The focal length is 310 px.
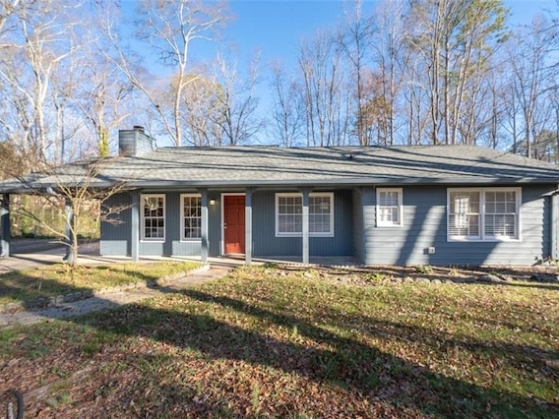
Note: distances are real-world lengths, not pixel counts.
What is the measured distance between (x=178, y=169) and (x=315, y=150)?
221 inches

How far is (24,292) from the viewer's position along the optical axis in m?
5.80

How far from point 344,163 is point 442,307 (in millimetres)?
6371

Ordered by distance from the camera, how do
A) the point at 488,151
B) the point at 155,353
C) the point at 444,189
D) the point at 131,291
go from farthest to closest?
the point at 488,151 → the point at 444,189 → the point at 131,291 → the point at 155,353

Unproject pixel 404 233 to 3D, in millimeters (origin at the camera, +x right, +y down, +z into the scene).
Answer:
(3730, 716, 9113)

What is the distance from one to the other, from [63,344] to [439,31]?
68.5 ft

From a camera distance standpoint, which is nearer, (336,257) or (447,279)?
(447,279)

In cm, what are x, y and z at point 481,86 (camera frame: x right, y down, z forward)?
(1324, -808, 2005)

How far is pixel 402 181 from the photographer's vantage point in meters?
8.72

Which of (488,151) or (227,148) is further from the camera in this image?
(227,148)

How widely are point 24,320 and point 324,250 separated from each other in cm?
800

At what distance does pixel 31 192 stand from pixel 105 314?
633 cm

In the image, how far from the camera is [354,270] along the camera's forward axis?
27.3ft

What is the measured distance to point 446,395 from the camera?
276 cm

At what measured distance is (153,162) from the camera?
11156 mm

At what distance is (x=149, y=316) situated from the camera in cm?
477

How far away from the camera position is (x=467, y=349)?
3.59 meters

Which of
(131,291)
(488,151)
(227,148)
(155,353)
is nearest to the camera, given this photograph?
(155,353)

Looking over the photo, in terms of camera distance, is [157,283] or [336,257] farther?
[336,257]

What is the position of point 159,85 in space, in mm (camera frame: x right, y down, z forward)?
(-8845, -9212, 22748)

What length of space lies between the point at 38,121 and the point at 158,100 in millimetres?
7816

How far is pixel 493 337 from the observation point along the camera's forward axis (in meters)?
3.91

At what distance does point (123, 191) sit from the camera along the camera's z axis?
33.0ft
